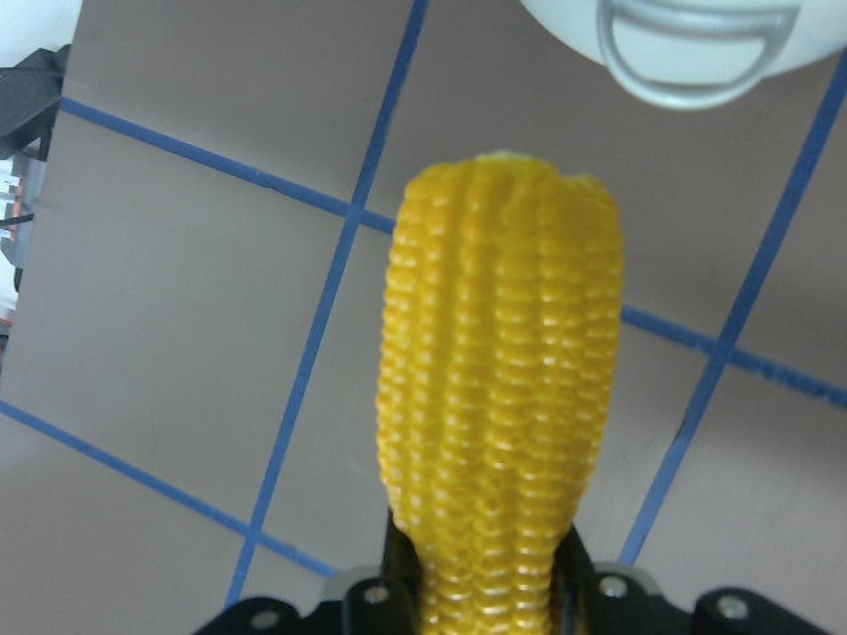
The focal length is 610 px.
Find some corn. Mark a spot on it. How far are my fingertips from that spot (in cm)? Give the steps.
Where the fingertips would meet: at (474, 539), depth ~ 16.0 cm
Corn: at (500, 318), depth ~ 12.8 cm
Ahead = object depth - fingertip depth = 12.8 - 16.0 = -3.2 cm
Right of the fingertips ~ 0.3 cm
Down from the fingertips ~ -5.8 cm
Total distance = sqrt(ahead**2 + right**2 + down**2) = sqrt((-3.2)**2 + 0.3**2 + (-5.8)**2) = 6.6 cm
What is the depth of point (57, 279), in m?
0.453
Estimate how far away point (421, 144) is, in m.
0.380
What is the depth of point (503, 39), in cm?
36.1
